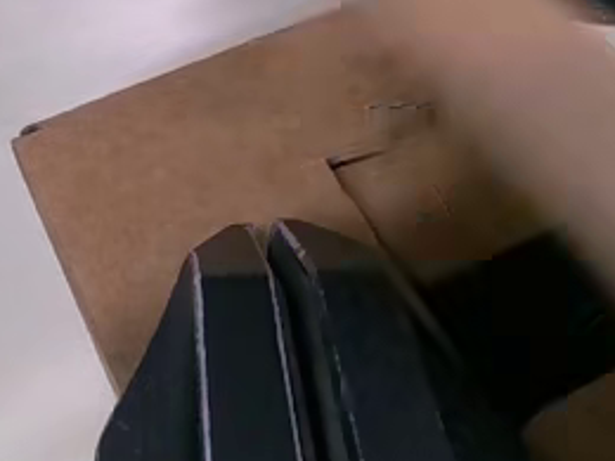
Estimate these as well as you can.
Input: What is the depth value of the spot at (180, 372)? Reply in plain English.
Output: Close to 0.071 m.
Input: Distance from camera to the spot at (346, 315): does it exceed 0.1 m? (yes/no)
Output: no
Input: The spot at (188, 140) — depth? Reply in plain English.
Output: About 0.116 m from the camera.
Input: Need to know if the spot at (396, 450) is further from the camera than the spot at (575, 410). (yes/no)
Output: no
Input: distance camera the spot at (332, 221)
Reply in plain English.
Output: 0.110 m or so.
